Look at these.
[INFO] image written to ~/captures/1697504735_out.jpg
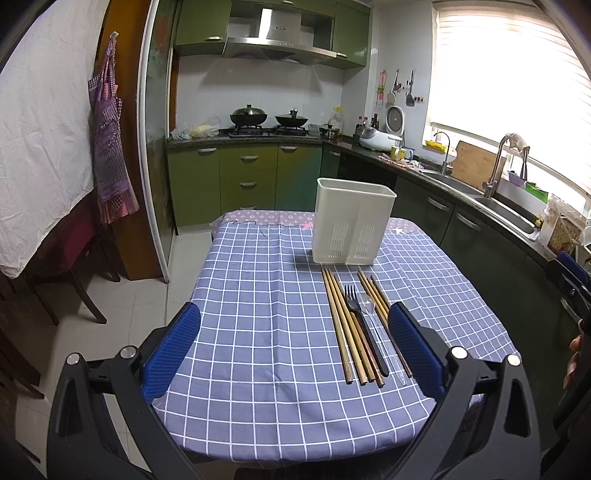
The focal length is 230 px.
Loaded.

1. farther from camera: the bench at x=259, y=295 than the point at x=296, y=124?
no
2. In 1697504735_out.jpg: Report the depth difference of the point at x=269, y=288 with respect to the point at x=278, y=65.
-1.38 metres
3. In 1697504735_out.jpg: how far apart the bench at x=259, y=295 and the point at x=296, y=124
1.88 metres
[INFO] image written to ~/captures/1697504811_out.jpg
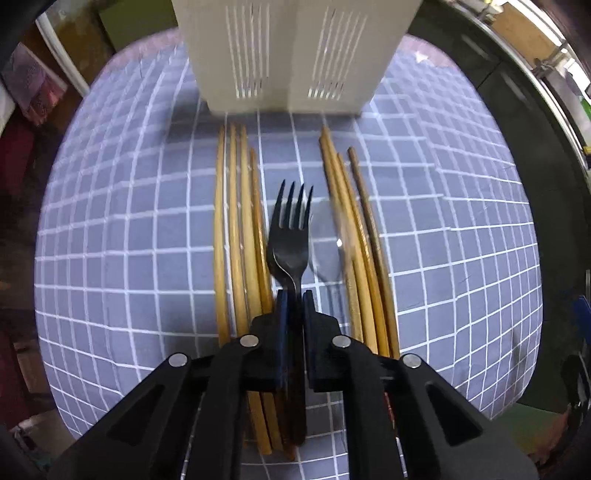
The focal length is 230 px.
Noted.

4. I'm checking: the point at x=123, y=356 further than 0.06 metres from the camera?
yes
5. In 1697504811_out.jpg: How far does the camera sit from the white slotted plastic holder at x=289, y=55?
0.10 metres
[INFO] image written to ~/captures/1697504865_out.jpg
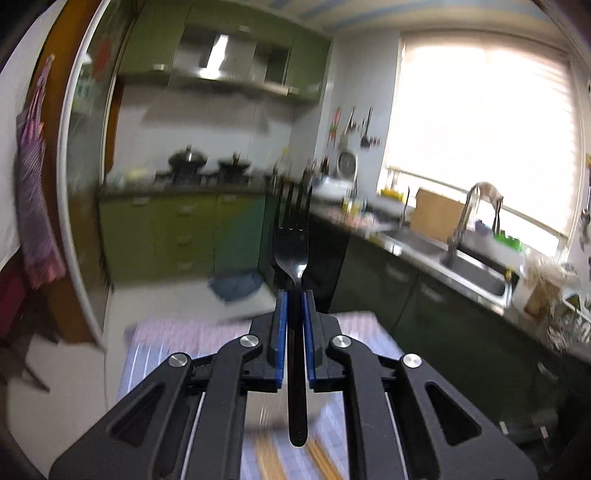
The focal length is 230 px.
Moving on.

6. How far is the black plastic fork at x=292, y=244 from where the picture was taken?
0.14 metres
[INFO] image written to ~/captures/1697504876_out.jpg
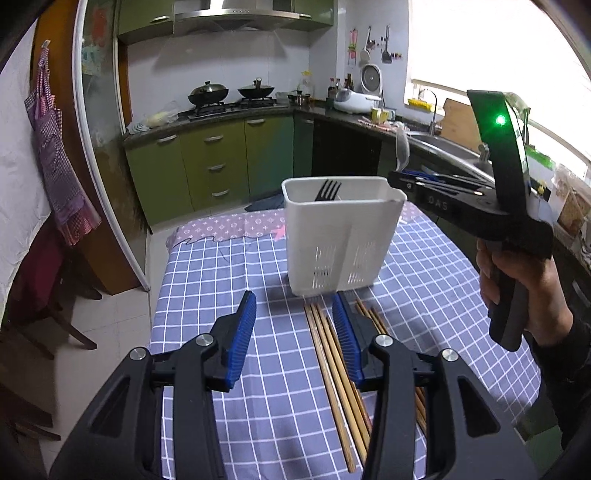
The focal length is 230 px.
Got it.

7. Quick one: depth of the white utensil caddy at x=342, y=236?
0.26 metres
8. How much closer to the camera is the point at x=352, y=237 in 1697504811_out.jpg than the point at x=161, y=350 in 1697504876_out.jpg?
0.10 metres
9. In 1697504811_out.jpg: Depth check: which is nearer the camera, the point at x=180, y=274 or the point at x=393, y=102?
the point at x=180, y=274
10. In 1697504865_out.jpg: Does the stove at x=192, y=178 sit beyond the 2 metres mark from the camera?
no
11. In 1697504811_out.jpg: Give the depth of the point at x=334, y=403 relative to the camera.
0.12 metres
